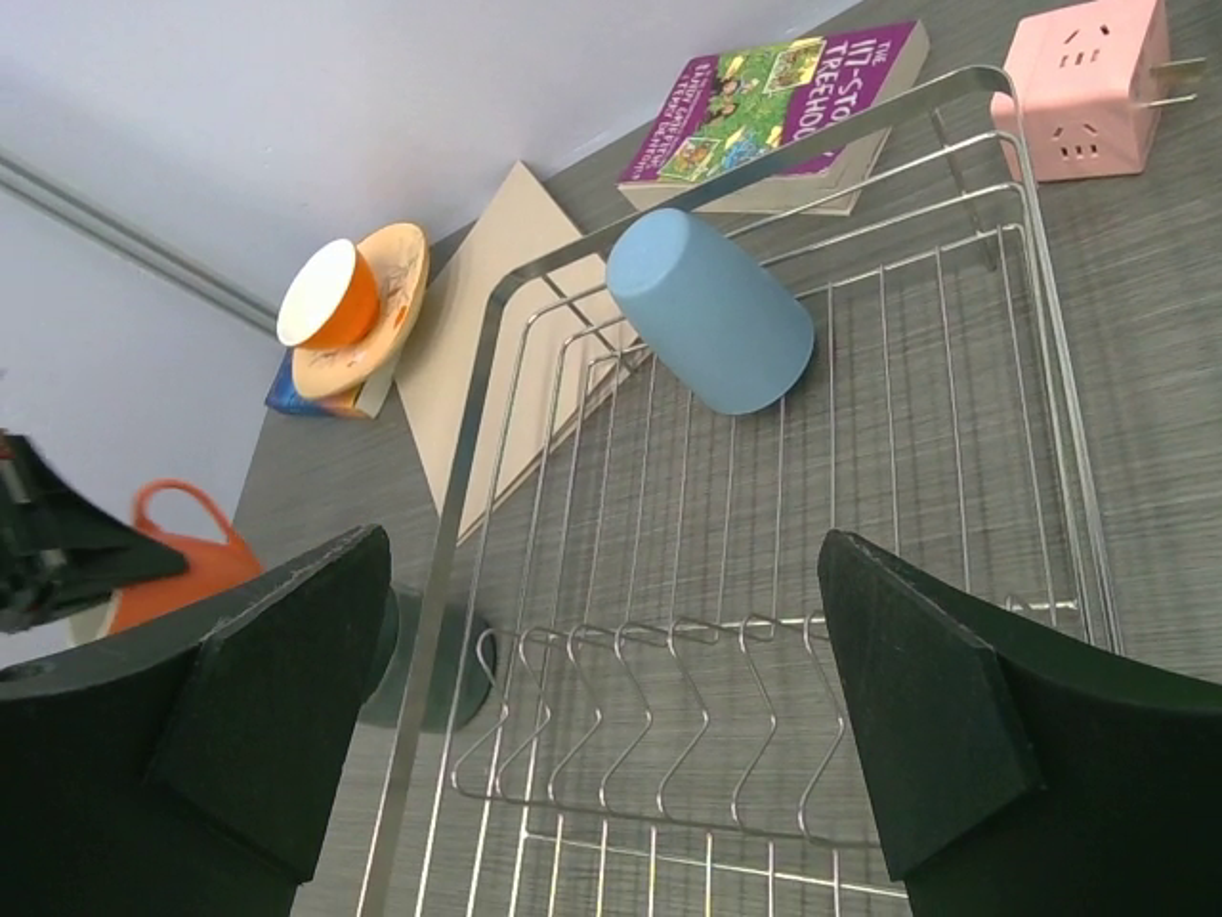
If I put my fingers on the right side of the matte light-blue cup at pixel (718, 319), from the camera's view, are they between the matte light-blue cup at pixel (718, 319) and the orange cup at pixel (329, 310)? No.
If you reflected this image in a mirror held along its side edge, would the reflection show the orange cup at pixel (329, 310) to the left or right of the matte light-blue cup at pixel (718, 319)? Right.
